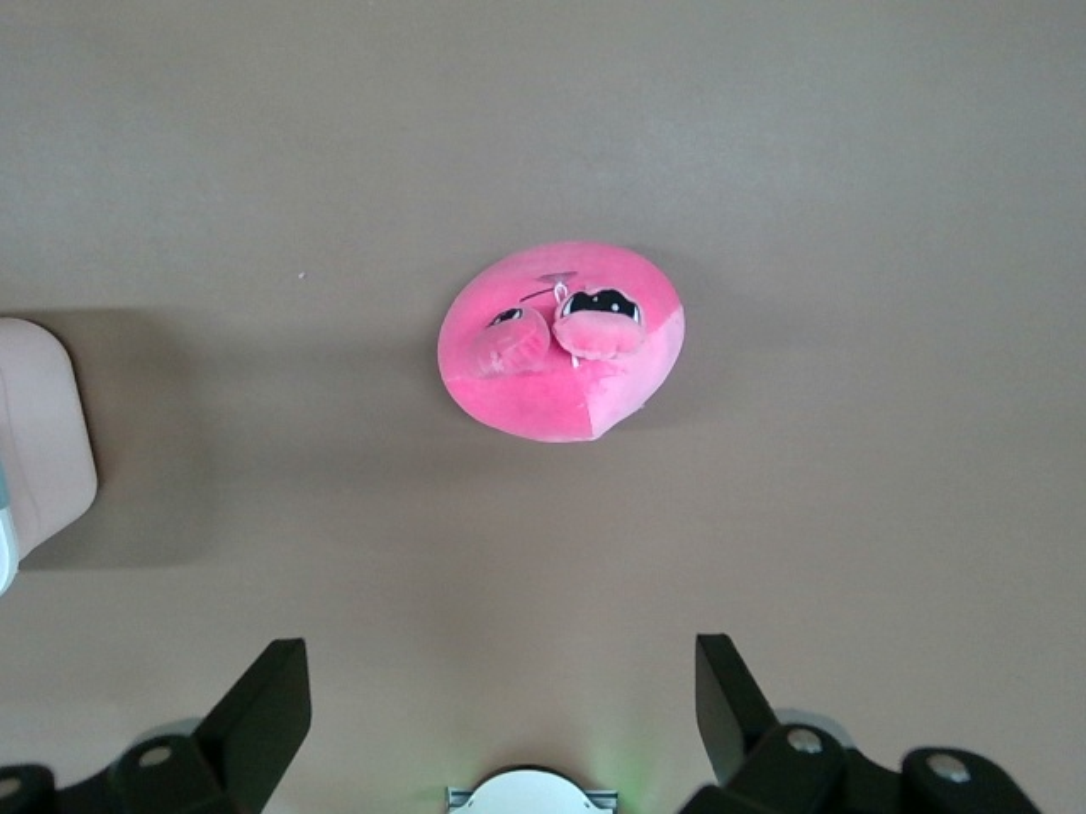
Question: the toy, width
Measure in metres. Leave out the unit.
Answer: 0.183

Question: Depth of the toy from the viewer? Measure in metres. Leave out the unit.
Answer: 0.434

